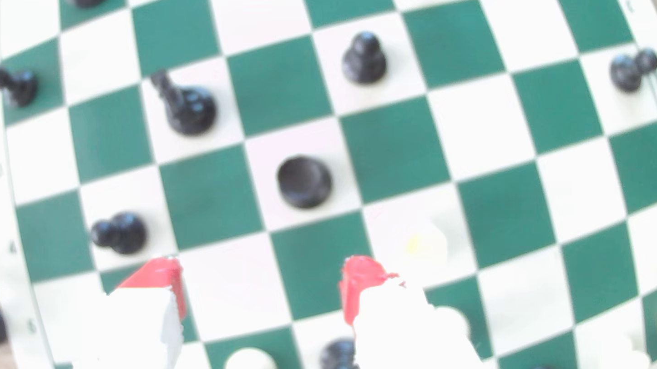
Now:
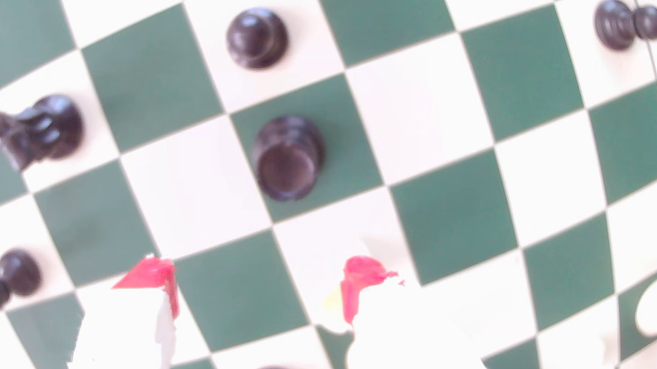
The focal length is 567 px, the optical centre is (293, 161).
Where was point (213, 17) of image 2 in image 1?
[333, 46]
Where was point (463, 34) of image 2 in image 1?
[512, 75]
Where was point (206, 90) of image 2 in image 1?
[322, 97]
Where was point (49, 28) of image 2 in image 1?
[200, 38]
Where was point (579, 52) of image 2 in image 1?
[598, 93]
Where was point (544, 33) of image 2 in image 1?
[571, 79]
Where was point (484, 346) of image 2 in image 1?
[527, 335]
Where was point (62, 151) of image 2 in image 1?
[193, 132]
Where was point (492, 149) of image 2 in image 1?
[534, 161]
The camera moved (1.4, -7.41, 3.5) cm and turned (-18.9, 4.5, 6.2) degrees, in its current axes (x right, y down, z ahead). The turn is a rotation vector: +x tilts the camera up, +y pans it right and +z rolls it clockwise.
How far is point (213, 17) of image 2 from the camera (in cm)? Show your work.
Same point in image 1: (333, 46)
Lens distortion: too large to triangulate
Depth by eye ~ 16.2 cm
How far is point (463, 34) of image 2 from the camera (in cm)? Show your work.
Same point in image 1: (512, 75)
Lens distortion: too large to triangulate
Depth by eye ~ 16.1 cm
